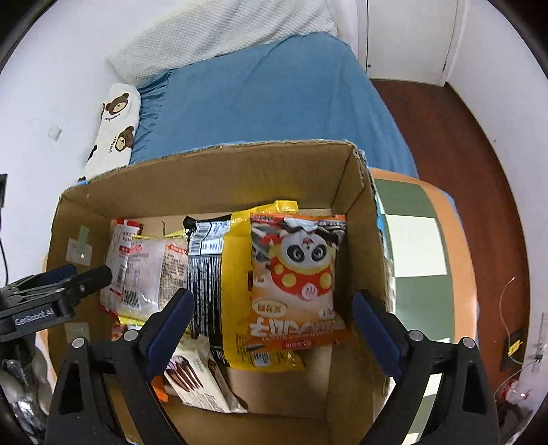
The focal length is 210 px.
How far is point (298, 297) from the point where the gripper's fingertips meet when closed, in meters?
0.019

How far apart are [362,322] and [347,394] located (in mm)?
78

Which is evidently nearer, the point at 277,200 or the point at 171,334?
the point at 171,334

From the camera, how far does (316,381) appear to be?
15.7 centimetres

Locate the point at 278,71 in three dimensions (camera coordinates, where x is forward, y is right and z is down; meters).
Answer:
(0.728, 0.020, -0.686)

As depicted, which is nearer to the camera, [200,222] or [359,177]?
[359,177]

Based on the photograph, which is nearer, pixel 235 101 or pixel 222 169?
pixel 222 169

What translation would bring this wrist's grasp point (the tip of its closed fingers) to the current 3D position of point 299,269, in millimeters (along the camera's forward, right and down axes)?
(12, 16, -10)

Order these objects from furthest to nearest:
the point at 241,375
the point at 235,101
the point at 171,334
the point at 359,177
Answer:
the point at 235,101, the point at 241,375, the point at 359,177, the point at 171,334

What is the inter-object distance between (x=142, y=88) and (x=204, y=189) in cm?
136.6

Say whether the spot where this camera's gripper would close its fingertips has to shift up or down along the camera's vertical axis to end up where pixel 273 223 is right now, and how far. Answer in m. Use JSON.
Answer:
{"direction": "up", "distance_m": 0.042}

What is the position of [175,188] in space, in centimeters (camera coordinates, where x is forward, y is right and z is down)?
(17.1, -8.6, -3.6)

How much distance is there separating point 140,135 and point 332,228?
1044mm

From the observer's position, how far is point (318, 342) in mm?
136

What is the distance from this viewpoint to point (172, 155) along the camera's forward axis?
0.436 feet

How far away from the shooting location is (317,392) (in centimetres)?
15.4

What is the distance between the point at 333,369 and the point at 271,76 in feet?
3.159

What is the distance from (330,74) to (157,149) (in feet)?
2.508

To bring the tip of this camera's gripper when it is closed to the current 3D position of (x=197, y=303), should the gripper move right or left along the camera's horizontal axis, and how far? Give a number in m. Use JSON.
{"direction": "left", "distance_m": 0.068}

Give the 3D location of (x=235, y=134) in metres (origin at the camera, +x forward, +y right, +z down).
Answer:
(0.671, -0.134, -0.330)

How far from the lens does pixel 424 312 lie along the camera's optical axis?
16.4 centimetres

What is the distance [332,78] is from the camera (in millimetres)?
641

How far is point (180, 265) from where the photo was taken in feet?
0.618

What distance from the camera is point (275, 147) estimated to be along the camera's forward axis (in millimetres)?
126

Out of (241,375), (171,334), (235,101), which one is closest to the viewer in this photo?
(171,334)

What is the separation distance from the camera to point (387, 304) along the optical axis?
93 mm

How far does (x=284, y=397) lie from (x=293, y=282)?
0.128 metres
